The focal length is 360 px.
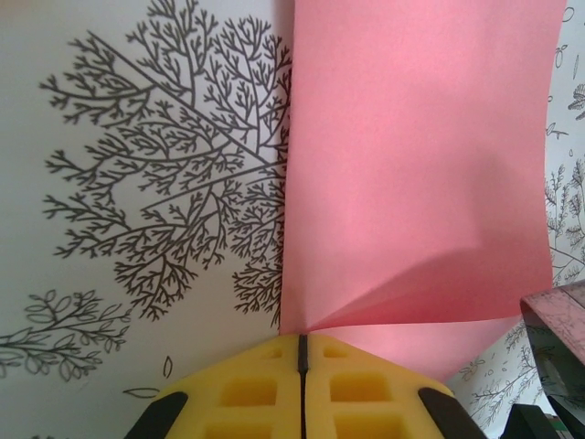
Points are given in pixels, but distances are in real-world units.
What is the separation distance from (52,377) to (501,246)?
134 millimetres

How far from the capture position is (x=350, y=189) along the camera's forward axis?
8.6 cm

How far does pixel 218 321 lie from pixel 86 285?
28mm

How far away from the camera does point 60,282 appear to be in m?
0.060

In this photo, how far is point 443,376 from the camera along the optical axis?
13.7cm

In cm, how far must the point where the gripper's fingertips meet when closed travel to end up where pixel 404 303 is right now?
3.5

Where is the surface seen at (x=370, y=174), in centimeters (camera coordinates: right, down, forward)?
(1.9, -1.1, 8.8)

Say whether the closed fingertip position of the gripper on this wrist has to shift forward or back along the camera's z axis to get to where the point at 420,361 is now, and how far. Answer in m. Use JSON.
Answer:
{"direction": "forward", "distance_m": 0.030}

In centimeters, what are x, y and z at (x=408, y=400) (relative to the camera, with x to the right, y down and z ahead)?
(1.9, 3.1, 6.1)

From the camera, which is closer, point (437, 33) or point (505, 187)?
point (437, 33)

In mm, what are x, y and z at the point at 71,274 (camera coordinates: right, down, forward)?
(-39, 9, 61)

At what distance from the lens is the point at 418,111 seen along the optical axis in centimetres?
9.1

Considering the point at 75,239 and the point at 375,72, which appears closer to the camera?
the point at 75,239

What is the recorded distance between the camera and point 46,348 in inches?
2.44

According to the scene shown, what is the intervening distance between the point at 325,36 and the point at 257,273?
53 mm

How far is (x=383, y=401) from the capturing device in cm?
6.9

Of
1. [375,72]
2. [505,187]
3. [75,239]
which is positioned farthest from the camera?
[505,187]

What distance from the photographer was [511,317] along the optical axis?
14.3 centimetres

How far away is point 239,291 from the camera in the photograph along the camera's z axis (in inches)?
3.16

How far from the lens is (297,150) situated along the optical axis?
0.078 m

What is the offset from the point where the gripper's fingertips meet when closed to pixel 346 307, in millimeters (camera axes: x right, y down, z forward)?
(12, -11, 2)

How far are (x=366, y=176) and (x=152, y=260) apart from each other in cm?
5.2

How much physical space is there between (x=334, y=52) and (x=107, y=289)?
0.065 metres

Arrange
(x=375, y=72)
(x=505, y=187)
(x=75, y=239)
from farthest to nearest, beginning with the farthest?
(x=505, y=187), (x=375, y=72), (x=75, y=239)

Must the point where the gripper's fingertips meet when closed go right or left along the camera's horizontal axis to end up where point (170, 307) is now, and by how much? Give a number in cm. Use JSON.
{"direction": "left", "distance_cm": 2.7}

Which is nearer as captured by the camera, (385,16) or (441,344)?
(385,16)

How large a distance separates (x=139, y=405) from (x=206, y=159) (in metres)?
0.053
